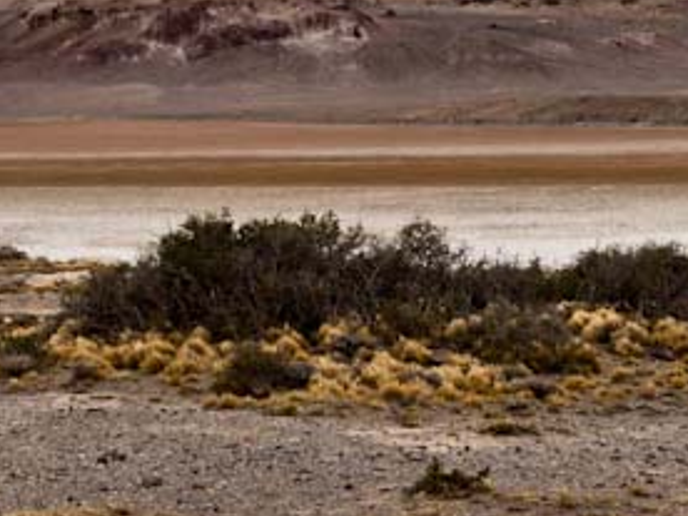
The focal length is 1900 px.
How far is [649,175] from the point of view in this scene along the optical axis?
54.0 m

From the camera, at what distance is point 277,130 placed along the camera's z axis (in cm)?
7930

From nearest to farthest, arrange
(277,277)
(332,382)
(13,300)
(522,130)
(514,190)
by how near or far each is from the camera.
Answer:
(332,382) → (277,277) → (13,300) → (514,190) → (522,130)

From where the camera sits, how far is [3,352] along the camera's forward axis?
21.8 meters

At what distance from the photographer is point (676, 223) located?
40.8m

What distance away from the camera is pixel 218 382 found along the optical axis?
19.8 metres

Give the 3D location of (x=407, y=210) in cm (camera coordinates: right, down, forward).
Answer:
(148, -110, 4403)

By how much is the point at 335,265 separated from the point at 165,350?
313 centimetres

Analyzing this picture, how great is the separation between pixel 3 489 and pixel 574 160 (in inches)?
1833

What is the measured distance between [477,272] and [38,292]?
785cm

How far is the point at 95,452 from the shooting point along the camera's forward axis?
16.2 m

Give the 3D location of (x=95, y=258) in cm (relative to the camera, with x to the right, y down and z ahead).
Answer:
(-457, -1, 3576)

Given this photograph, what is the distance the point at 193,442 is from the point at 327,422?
173 cm

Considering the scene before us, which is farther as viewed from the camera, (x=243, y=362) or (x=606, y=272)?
(x=606, y=272)

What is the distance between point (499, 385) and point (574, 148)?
4717 cm

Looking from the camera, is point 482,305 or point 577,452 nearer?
point 577,452

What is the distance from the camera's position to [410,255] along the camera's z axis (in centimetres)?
2515

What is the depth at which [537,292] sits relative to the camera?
81.7 ft

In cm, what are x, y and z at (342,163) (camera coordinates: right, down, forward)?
(-3, -301, 6049)

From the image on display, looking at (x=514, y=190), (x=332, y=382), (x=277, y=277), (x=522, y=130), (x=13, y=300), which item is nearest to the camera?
(x=332, y=382)

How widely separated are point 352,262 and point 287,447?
819 centimetres

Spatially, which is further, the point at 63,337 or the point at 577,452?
the point at 63,337

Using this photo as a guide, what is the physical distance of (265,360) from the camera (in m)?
20.0
